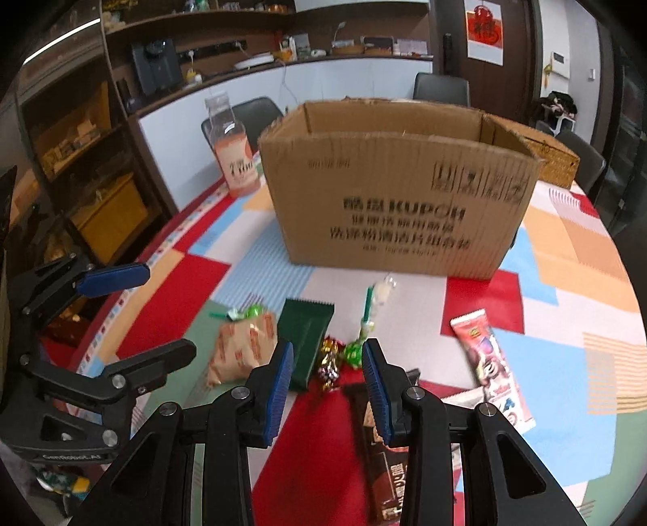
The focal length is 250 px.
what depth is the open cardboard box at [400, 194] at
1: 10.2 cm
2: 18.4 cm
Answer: 2
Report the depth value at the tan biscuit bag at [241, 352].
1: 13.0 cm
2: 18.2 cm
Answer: 2
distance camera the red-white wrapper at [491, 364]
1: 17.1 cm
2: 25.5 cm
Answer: 1
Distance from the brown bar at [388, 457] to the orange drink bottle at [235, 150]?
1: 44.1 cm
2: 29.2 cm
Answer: 1
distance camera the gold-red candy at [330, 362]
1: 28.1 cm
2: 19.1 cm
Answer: 2
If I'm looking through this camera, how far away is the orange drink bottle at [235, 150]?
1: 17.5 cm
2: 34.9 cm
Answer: 2
